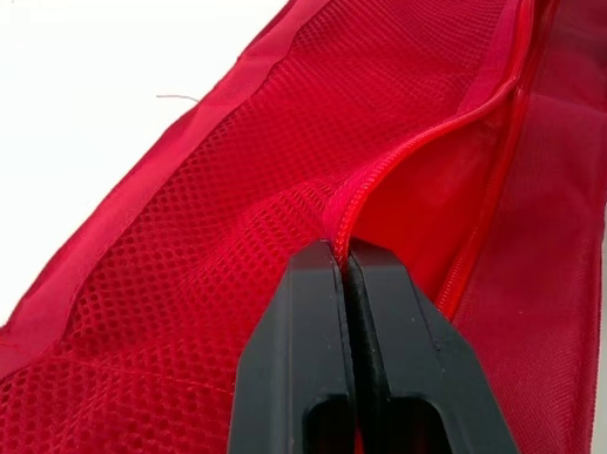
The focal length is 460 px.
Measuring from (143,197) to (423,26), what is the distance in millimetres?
142

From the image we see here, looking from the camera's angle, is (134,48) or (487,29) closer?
(487,29)

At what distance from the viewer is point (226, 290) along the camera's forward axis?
0.122 meters

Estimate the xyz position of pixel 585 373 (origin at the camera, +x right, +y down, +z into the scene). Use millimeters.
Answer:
(71, 37, 117)

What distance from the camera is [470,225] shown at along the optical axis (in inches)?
5.51

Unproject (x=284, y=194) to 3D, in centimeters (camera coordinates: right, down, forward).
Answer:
(-0.6, -1.0, 14.0)

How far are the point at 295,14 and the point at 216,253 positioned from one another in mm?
137

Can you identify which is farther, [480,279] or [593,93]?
[593,93]

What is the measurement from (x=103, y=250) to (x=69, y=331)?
0.081 ft

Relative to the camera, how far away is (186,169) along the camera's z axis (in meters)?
0.152

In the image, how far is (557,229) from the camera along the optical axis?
14.4cm

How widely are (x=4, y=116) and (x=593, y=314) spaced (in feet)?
0.916

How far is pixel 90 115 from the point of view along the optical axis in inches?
8.98

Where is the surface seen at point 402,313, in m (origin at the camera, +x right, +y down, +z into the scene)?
(0.014, 0.013, 0.068)

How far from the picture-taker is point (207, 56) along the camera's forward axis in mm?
243

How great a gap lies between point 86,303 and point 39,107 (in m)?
0.167

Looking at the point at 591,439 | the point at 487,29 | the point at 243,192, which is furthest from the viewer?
the point at 487,29

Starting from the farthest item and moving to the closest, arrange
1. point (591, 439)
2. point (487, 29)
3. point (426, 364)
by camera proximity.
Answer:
point (487, 29) > point (591, 439) > point (426, 364)

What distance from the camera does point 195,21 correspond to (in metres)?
0.275

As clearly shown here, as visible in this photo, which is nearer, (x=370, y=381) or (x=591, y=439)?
(x=370, y=381)

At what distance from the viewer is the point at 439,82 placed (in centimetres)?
17.8

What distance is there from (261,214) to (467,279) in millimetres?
62

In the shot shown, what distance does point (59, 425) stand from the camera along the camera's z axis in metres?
0.103
